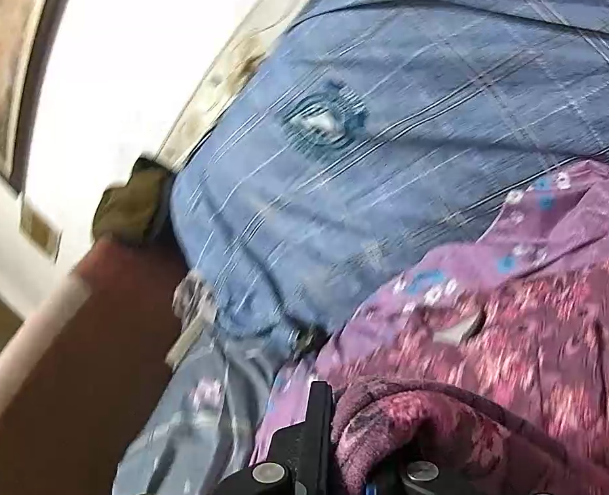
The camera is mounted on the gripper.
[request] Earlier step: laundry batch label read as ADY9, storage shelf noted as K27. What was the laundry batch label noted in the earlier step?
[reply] ADY9
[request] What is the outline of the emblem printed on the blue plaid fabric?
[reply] The emblem is roughly round.
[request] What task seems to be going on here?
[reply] The gripper seems to be picking up or sorting cloth items from a pile.
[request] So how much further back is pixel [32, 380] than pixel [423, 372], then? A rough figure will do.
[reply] 31 cm
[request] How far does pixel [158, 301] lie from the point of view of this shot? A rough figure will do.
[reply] 100 cm
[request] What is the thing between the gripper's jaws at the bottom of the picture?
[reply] A dark pink floral cloth
